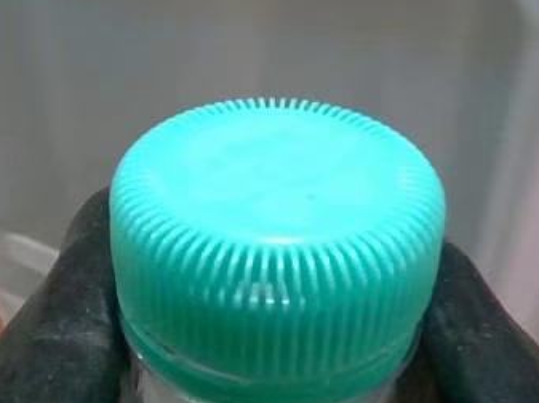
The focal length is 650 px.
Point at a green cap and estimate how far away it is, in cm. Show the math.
Location: (277, 224)
Endpoints: (112, 255), (439, 255)
Size in the image = 439 - 112 = 327 px
Real size ≈ 3.3 cm
Distance = focal length * real size / size in the image = 650 * 3.3 / 327 = 6.6 cm
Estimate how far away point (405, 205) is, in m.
0.063
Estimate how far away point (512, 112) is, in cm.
24.1
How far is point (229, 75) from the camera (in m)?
0.311
